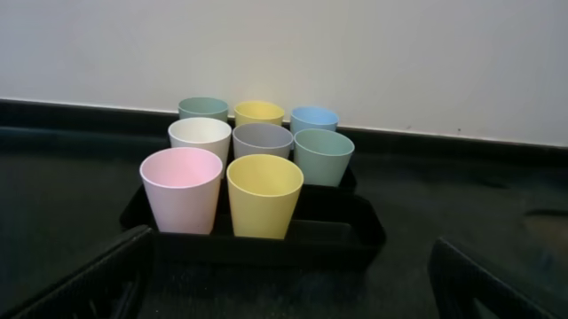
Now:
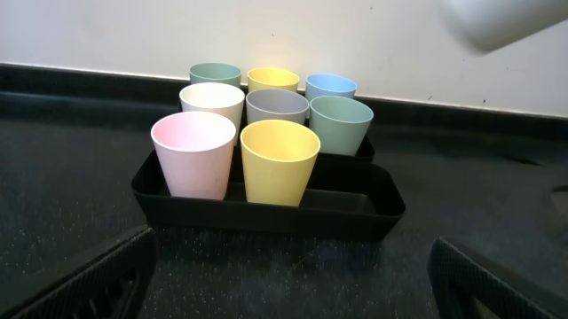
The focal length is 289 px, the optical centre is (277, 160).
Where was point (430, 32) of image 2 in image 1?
[405, 68]
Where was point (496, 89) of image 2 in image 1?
[468, 119]
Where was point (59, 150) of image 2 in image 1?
[47, 185]
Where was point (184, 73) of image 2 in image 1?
[172, 106]
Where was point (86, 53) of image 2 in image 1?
[77, 88]
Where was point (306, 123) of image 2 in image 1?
[291, 156]
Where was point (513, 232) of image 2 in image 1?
[490, 257]
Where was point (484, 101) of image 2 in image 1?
[459, 130]
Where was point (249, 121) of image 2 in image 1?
[236, 156]
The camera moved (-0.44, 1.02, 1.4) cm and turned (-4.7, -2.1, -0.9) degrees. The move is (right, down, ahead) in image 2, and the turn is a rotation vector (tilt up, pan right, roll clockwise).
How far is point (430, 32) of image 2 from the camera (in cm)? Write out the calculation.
Same point in image 1: (405, 68)
Lens distortion: small
Corrected for the turn = (405, 68) rotated by (4.7, 2.1, 0.9) degrees = (424, 41)
Shift in y = 41 - 32 = 9 px, too small to triangulate
Depth: about 43.6 cm
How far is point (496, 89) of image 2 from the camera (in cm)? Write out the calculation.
Same point in image 1: (468, 119)
Lens distortion: small
Corrected for the turn = (468, 119) rotated by (4.7, 2.1, 0.9) degrees = (487, 96)
Shift in x = 487 - 496 = -9 px, too small to triangulate
Depth: about 48.5 cm
